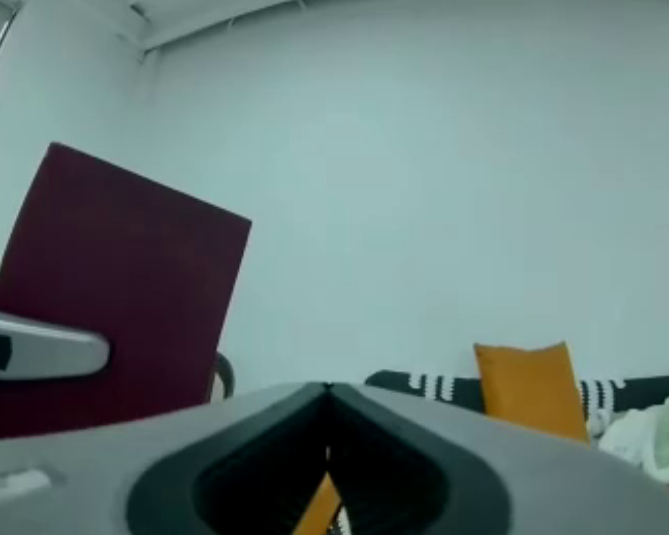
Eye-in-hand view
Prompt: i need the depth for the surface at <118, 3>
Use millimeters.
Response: 1417 mm

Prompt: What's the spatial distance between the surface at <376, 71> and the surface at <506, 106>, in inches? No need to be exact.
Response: 25 in

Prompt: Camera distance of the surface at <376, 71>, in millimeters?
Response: 1335 mm

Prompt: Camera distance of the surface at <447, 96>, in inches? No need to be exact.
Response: 49 in

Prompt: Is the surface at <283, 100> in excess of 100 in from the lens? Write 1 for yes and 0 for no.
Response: 0

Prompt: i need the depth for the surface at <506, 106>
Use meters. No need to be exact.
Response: 1.15 m

